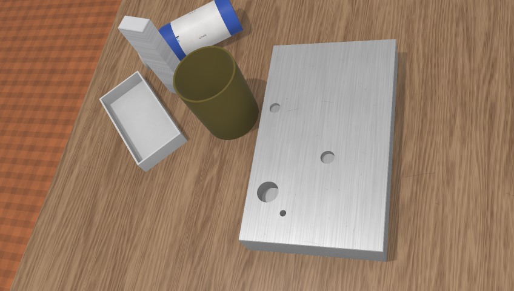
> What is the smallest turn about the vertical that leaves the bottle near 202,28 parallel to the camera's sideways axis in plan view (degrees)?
19 deg.
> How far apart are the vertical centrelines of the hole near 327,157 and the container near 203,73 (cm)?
13.0 centimetres.
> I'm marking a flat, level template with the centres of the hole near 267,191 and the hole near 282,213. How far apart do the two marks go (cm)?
2.6 centimetres.
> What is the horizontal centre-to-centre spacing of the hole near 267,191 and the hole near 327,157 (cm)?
6.2 centimetres.
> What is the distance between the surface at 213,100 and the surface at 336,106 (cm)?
11.4 centimetres.
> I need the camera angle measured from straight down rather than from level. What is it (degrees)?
32 deg.
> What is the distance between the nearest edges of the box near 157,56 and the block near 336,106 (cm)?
9.3 centimetres.
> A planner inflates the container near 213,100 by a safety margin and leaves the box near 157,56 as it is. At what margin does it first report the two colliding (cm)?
2.6 centimetres.
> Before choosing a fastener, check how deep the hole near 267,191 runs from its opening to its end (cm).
1.5 centimetres.
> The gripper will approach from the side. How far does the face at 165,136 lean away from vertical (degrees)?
90 deg.
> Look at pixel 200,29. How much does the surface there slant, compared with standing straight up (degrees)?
44 deg.
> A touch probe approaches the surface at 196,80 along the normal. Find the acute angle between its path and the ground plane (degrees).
1 deg.
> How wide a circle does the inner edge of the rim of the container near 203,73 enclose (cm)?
5.9 centimetres.
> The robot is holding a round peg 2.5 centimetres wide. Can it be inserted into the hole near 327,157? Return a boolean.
False
